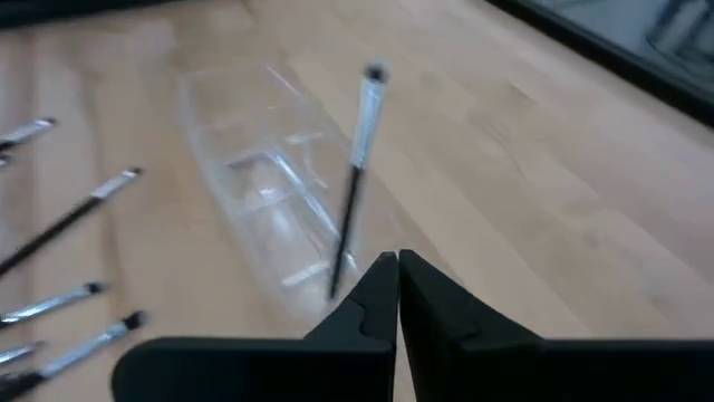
[request] Which is closer: the spot at pixel (615, 276), the spot at pixel (295, 24)?
Options: the spot at pixel (615, 276) | the spot at pixel (295, 24)
[reply] the spot at pixel (615, 276)
[request] Depth comparison between the spot at pixel (598, 193) and the spot at pixel (181, 22): which is farther?
Options: the spot at pixel (598, 193) | the spot at pixel (181, 22)
[reply] the spot at pixel (181, 22)
[request] Estimate how far from the lens the spot at pixel (290, 183) is.
Options: 46.9 cm | 28.8 cm
[reply] 28.8 cm
[request] How distant is the spot at pixel (290, 183) from the spot at pixel (598, 193)?
Options: 24.2 cm | 40.8 cm
[reply] 24.2 cm
[request] What is the distance between the spot at pixel (181, 22) and the spot at pixel (647, 171), measured point to point?
Options: 89.0 cm | 54.5 cm | 145.1 cm | 33.4 cm
[reply] 54.5 cm
[request] the depth at the spot at pixel (461, 162)?
Options: 17.9 cm | 30.4 cm | 10.5 cm | 6.2 cm
[reply] 30.4 cm
[request] What distance separates the spot at pixel (647, 171) from the camera?
Options: 48.3 cm | 29.6 cm
[reply] 29.6 cm
